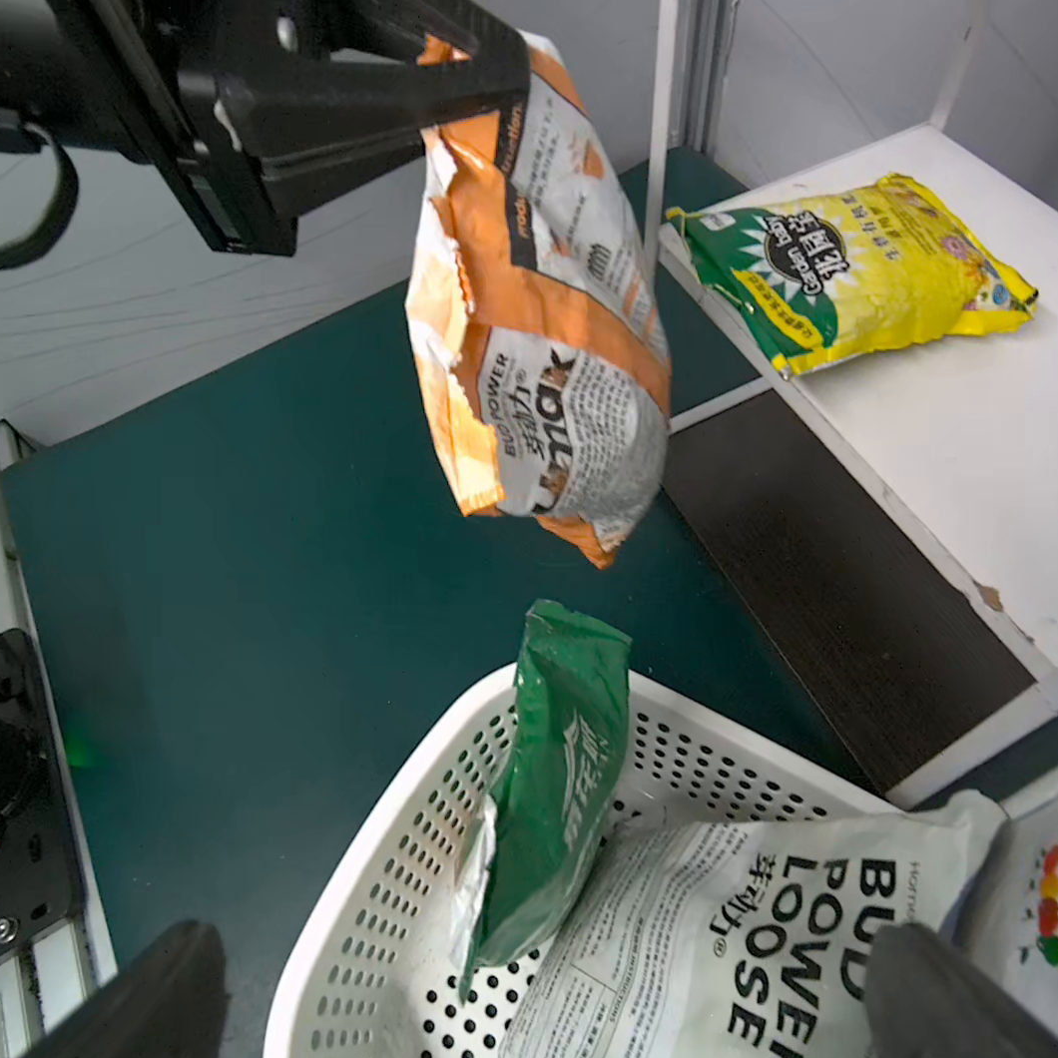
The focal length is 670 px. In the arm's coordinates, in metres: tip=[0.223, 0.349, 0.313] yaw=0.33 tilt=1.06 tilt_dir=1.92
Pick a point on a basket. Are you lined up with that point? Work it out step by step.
Basket: pixel (377, 1052)
Spot straight below the gripper: (550, 1043)
Gap right in the picture ≈ -0.087 m
Gap up in the picture ≈ -0.003 m
Picture right, in the arm's axes = (cos(yaw), sin(yaw)) = (cos(0.33), sin(0.33)) = (0.946, 0.324)
Picture up, in the arm's axes = (-sin(yaw), cos(yaw)) = (-0.324, 0.946)
Move = gap right × picture right + gap up × picture up = -0.087 × (0.946, 0.324) + (-0.003) × (-0.324, 0.946) = (-0.081, -0.031) m
Target = tip + move = (0.223, 0.349) + (-0.081, -0.031) = (0.142, 0.318) m
Distance to move = √((-0.081)² + (-0.031)²) = 0.087 m
Lined up (within 0.02 m)? 0.087 ≥ 0.02, so no
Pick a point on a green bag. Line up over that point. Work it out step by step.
Green bag: pixel (537, 835)
Spot straight below the gripper: (550, 1043)
Gap right in the picture ≈ -0.002 m
Gap up in the picture ≈ 0.052 m
Picture right, in the arm's axes = (cos(yaw), sin(yaw)) = (cos(0.33), sin(0.33)) = (0.946, 0.324)
Picture up, in the arm's axes = (-sin(yaw), cos(yaw)) = (-0.324, 0.946)
Move = gap right × picture right + gap up × picture up = -0.002 × (0.946, 0.324) + 0.052 × (-0.324, 0.946) = (-0.019, 0.049) m
Target = tip + move = (0.223, 0.349) + (-0.019, 0.049) = (0.204, 0.398) m
Distance to move = √((-0.019)² + 0.049²) = 0.053 m
Lined up to begin with (within 0.02 m)? 0.053 ≥ 0.02, so no
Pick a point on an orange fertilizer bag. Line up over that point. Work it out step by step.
Orange fertilizer bag: pixel (537, 336)
Spot straight below the gripper: (550, 1043)
Gap right in the picture ≈ 0.000 m
Gap up in the picture ≈ 0.150 m
Picture right, in the arm's axes = (cos(yaw), sin(yaw)) = (cos(0.33), sin(0.33)) = (0.946, 0.324)
Picture up, in the arm's axes = (-sin(yaw), cos(yaw)) = (-0.324, 0.946)
Move = gap right × picture right + gap up × picture up = 0.000 × (0.946, 0.324) + 0.150 × (-0.324, 0.946) = (-0.049, 0.142) m
Target = tip + move = (0.223, 0.349) + (-0.049, 0.142) = (0.174, 0.491) m
Distance to move = √((-0.049)² + 0.142²) = 0.150 m
Lined up to begin with (within 0.02 m)? 0.150 ≥ 0.02, so no
